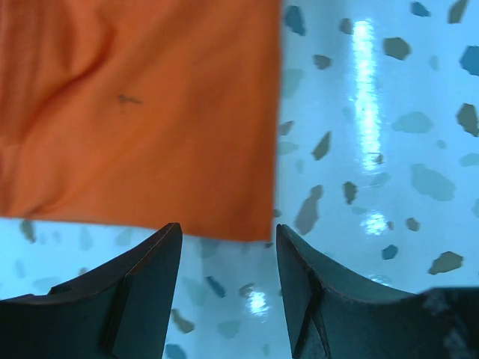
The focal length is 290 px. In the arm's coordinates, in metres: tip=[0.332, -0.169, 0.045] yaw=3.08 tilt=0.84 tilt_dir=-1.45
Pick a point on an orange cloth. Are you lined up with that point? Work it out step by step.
Orange cloth: at (138, 104)
Where the gripper would land if lowered vertically: (238, 222)
Offset right in the image ≈ -0.058 m
Offset up in the image ≈ 0.070 m
Image right, in the arm's axes = (cos(yaw), sin(yaw)) = (cos(3.08), sin(3.08)) = (-0.998, 0.062)
Image up, in the arm's axes = (-sin(yaw), cos(yaw)) = (-0.062, -0.998)
Move = offset right × image right + offset up × image up = -0.058 × (-0.998, 0.062) + 0.070 × (-0.062, -0.998) = (0.054, -0.073) m
New position = tip + move = (0.332, -0.169) + (0.054, -0.073) = (0.386, -0.242) m
Distance to move = √(0.054² + (-0.073)²) = 0.091 m
Lined up (within 0.02 m)? 0.091 ≥ 0.02, so no
